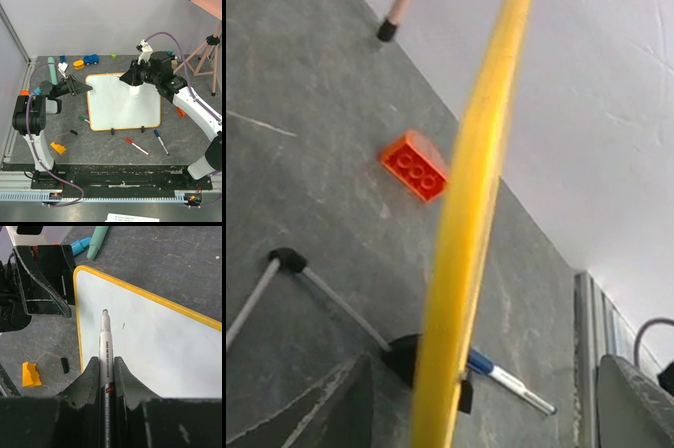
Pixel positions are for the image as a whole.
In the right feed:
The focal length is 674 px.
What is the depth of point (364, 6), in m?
0.753
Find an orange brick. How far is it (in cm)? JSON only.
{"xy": [414, 165], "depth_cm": 60.0}
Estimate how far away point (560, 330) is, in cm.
76.1
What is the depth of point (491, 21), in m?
0.799
